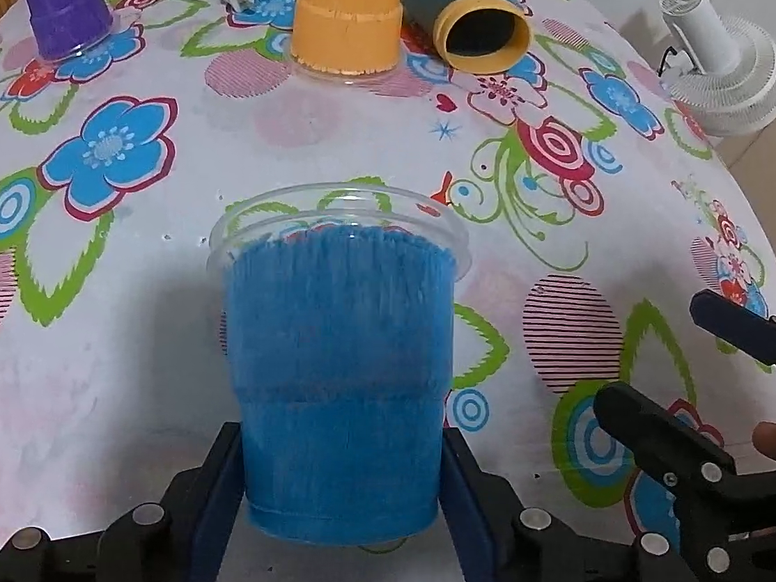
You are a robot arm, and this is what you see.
In the picture, is moving to the purple cup at (x=71, y=16) from the centre a move away from or towards the right edge? -> away from
Cutting a taut straight cable from the camera to each object, which object, the blue cup at (x=338, y=277) or the purple cup at (x=71, y=16), gets the longer cable? -> the purple cup
In a depth visualization where nearer surfaces are drawn brighter, which would appear brighter, the purple cup at (x=71, y=16) or the blue cup at (x=338, y=277)? -> the blue cup
Suppose the picture is reflected across a vertical line. Would the blue cup at (x=338, y=277) then sit to the right or left of the purple cup at (x=71, y=16)? -> left
